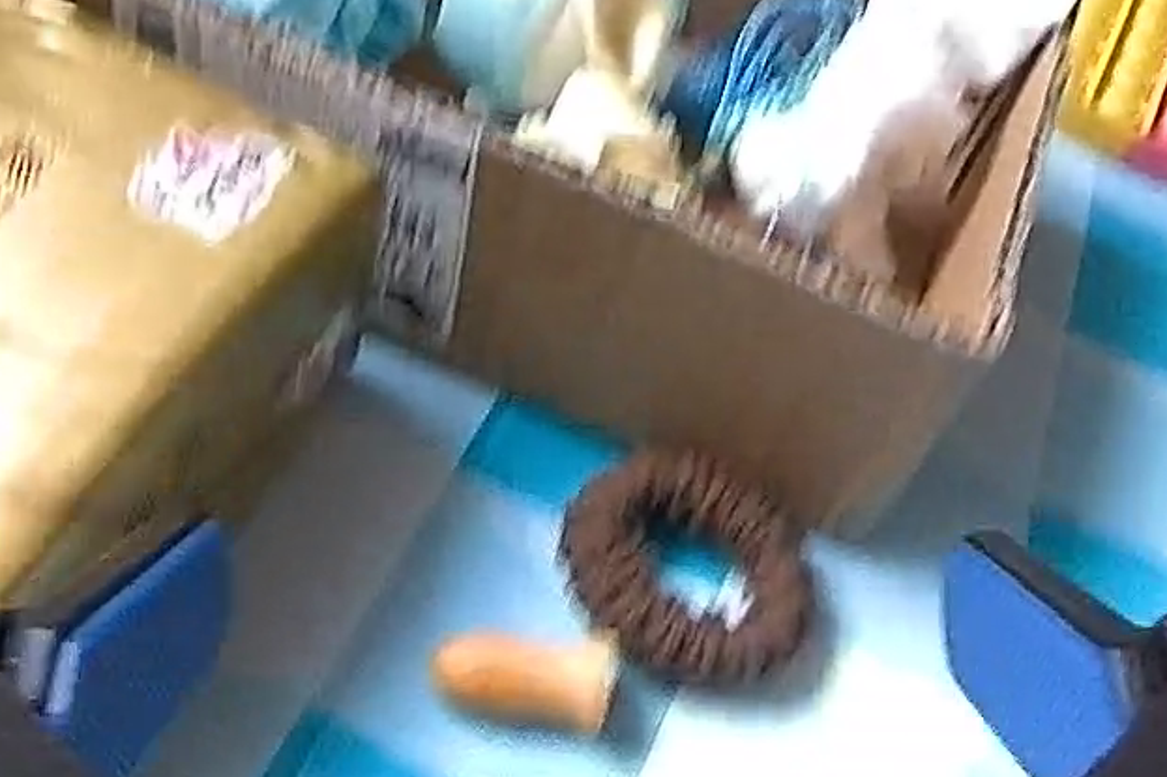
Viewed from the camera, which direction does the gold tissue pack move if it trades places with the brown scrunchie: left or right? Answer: right
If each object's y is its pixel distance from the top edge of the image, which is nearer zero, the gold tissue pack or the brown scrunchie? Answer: the gold tissue pack
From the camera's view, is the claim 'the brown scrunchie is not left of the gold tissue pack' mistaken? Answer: no
